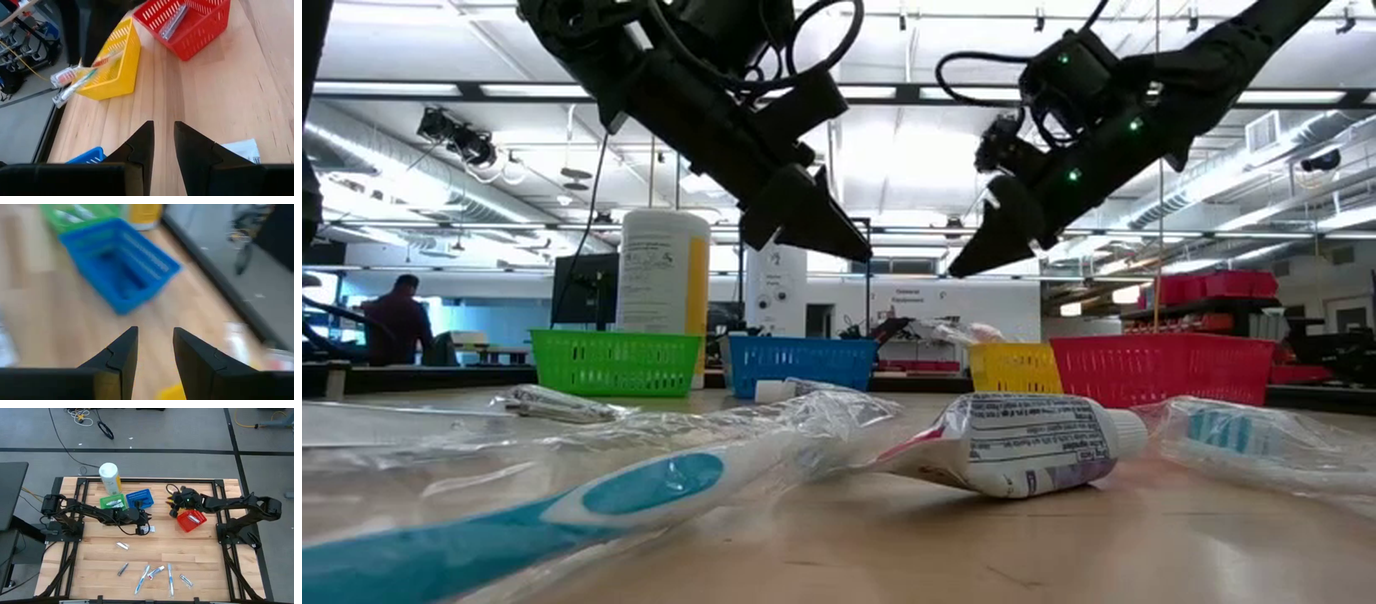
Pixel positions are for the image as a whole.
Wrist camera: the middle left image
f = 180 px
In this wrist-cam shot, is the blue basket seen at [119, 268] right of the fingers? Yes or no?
No.
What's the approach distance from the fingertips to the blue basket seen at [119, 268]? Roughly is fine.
Close to 21 cm.
